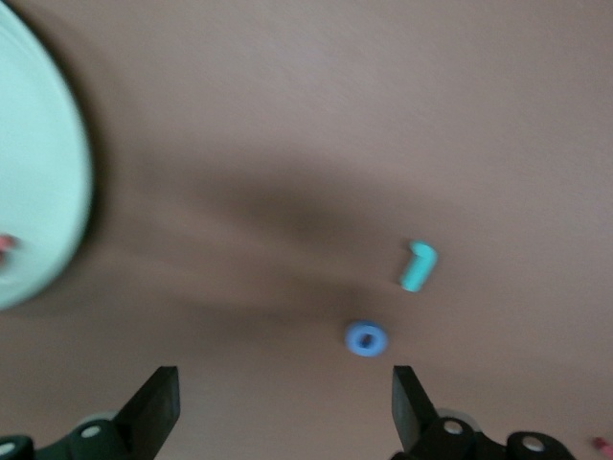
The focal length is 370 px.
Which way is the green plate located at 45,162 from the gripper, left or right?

The answer is left.

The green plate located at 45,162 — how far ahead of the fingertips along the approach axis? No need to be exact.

About 6 cm, forward only.

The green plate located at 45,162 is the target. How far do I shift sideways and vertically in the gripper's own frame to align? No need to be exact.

It's 14 cm to the left and 10 cm up.

